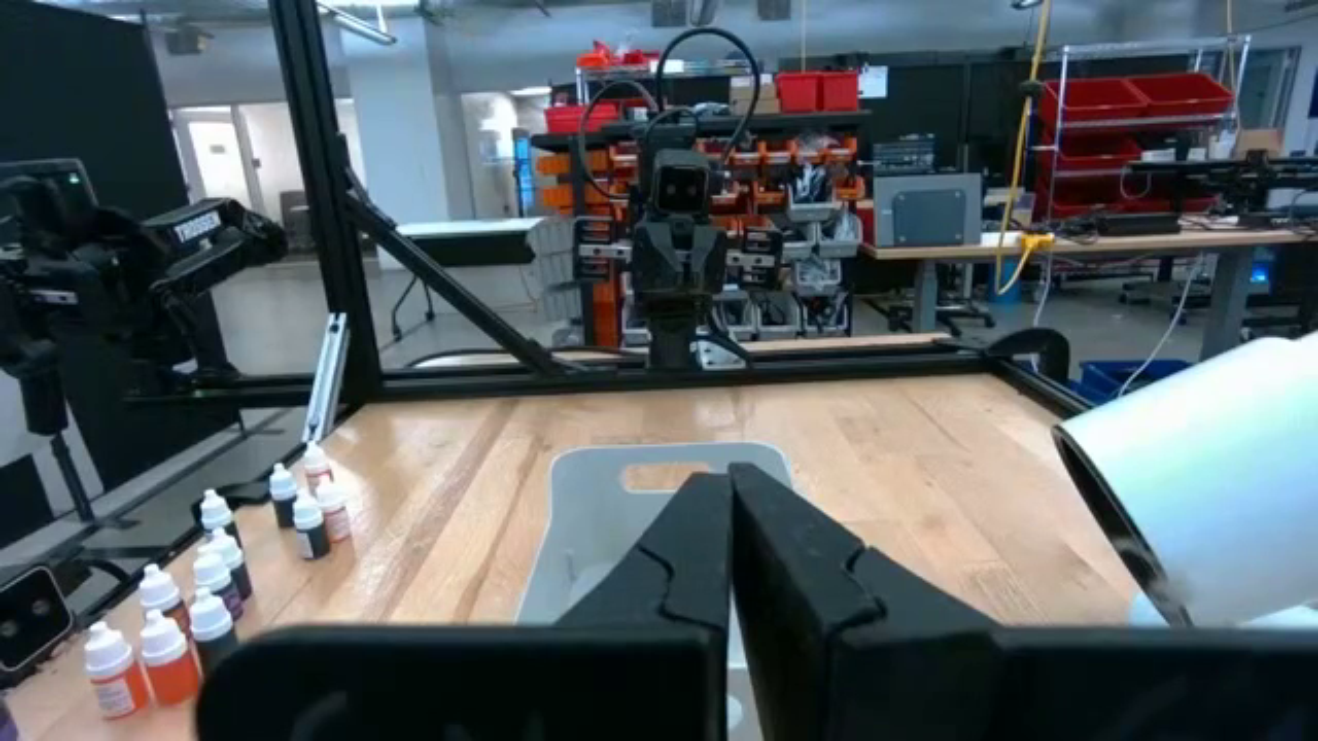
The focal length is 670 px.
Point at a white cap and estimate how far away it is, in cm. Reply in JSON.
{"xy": [213, 620], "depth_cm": 34.8}
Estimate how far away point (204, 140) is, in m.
4.211
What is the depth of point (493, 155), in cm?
477.9
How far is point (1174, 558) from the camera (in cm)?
26.3
